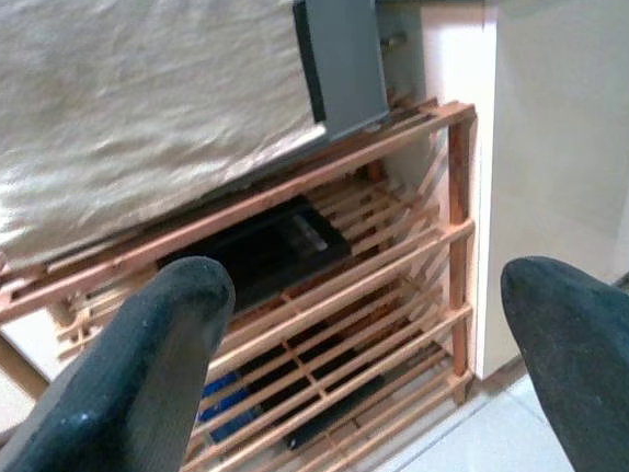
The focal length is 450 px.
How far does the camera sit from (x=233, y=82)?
422 mm

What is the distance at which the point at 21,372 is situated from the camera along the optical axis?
0.444 meters

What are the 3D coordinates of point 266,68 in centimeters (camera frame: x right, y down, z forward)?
(-4.6, -16.2, 43.2)

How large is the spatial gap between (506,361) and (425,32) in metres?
0.687

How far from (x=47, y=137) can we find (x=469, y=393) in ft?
2.912

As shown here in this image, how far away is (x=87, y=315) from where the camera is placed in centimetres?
62.7

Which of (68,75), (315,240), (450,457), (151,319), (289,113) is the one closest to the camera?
(151,319)

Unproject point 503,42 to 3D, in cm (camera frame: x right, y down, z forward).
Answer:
(22.4, -23.0, 51.8)

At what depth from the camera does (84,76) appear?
1.186 ft

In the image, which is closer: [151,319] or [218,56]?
[151,319]

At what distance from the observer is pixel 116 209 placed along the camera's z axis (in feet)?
1.379

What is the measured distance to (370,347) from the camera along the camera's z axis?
821mm

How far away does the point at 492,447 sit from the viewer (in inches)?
33.08

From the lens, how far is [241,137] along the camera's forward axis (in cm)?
45.0

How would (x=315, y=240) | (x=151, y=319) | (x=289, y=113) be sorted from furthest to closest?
(x=315, y=240), (x=289, y=113), (x=151, y=319)

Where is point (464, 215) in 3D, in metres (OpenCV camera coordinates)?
(0.236, -0.032, 0.696)

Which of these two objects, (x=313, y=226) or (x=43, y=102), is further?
(x=313, y=226)

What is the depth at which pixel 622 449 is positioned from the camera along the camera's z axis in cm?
6.4

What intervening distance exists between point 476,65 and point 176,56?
370 millimetres

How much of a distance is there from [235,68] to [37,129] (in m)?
0.173

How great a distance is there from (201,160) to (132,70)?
0.100 m

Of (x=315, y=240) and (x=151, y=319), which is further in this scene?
(x=315, y=240)

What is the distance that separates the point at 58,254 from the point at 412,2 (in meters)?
0.523
